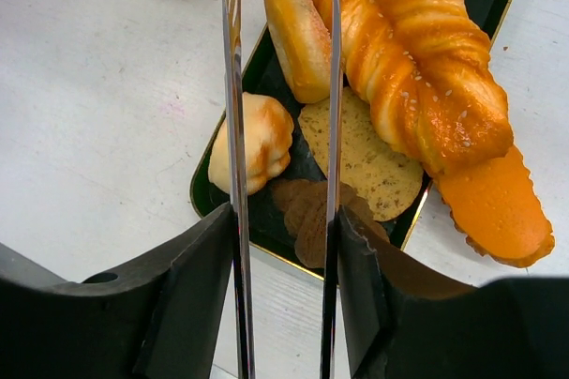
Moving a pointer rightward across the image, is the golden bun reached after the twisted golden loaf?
no
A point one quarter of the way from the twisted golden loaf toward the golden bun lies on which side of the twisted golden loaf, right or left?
left
